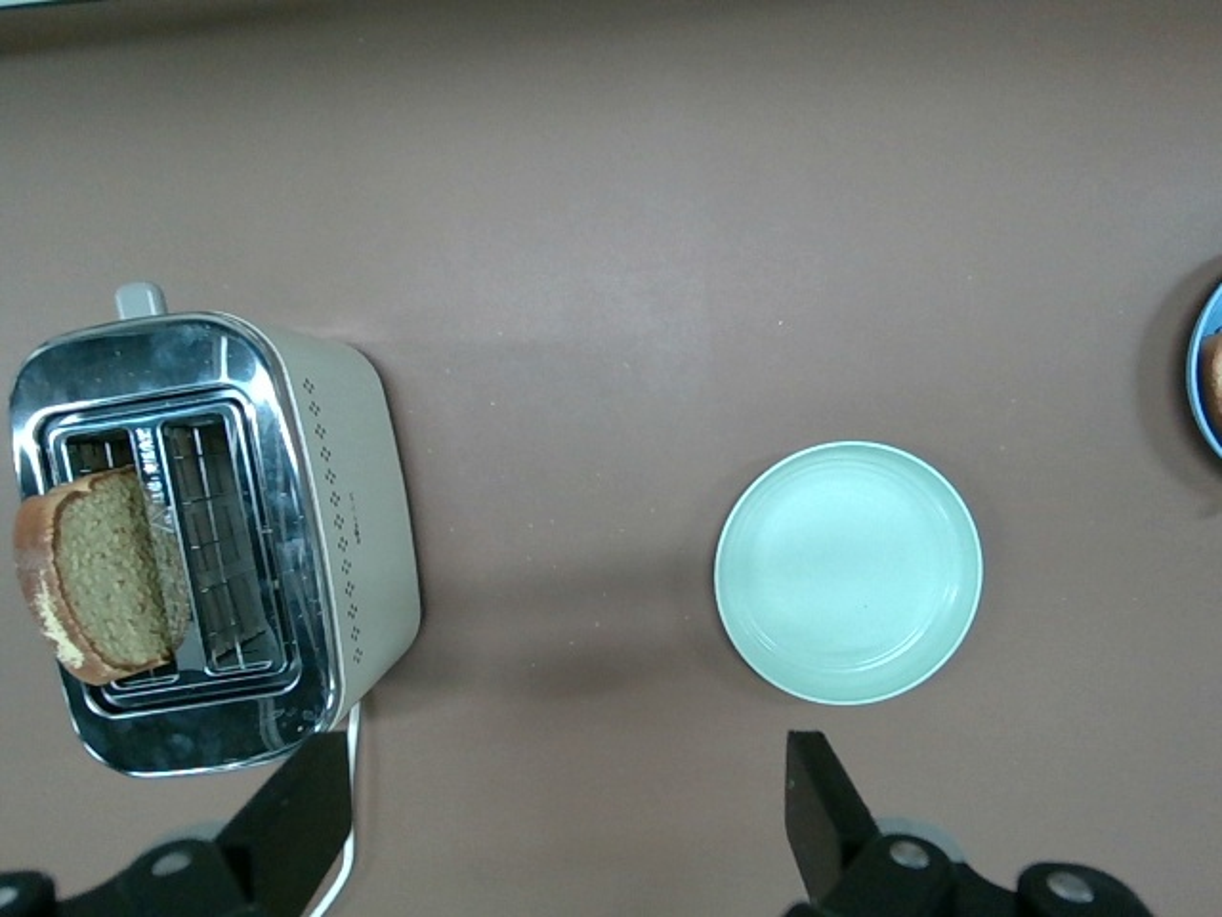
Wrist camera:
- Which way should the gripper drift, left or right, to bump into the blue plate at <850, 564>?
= right
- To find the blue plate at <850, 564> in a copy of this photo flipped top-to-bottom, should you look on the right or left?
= right
